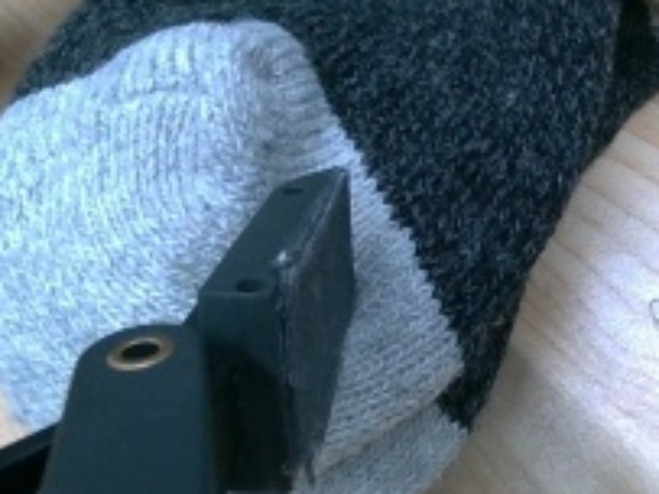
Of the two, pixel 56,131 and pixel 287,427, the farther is pixel 56,131.
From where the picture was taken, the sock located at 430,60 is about 12.8 cm away.
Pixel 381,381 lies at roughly 11.4 cm from the camera.
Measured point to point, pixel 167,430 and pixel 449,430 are 7.4 cm apart.
